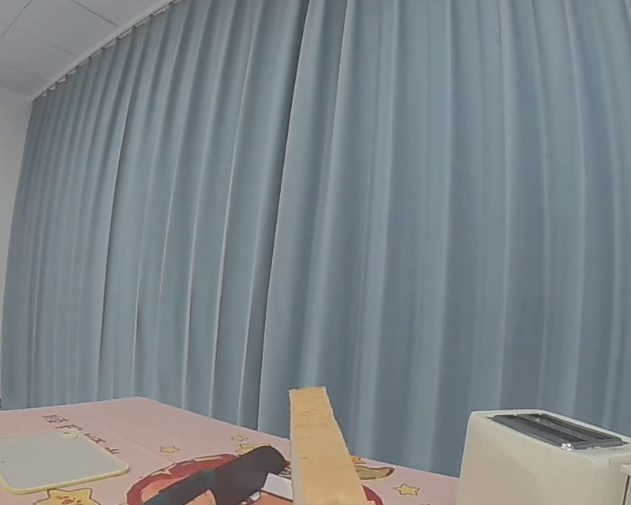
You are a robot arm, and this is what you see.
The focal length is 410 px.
Please report the distance between the lens and the point at [221, 103]. Measure in cm. Round it. Number only.
Answer:
188
The point at [369, 1]: more than 210 cm from the lens or not? Answer yes or no.
Answer:
no
For this image, is the camera closer to the point at [133, 243] or not, when compared with the point at [417, 185]? Answer yes or no.
Answer:
no
Give me the depth of the point at [553, 23]. Measure in cm. Round it. Number only.
Answer:
116
Is it more than 300 cm from the camera to the point at [370, 235]? Answer yes or no.
Answer:
no
